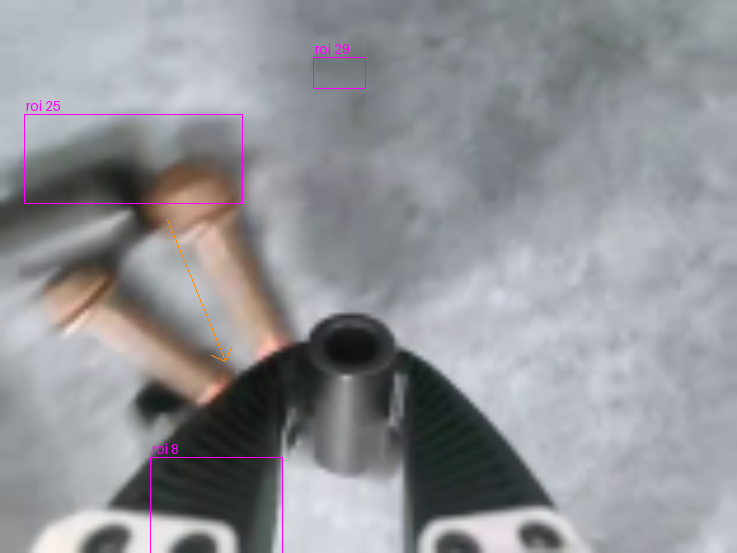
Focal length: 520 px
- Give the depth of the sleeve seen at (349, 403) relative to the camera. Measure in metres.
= 0.114
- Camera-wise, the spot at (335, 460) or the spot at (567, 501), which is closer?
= spot at (335, 460)
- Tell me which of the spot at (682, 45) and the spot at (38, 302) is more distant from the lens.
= spot at (38, 302)
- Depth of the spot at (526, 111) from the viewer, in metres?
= 0.113
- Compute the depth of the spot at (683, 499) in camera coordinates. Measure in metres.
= 0.198
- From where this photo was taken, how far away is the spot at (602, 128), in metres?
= 0.116
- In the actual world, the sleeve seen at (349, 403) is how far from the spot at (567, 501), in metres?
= 0.128
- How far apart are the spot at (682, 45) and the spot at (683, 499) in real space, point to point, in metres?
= 0.171
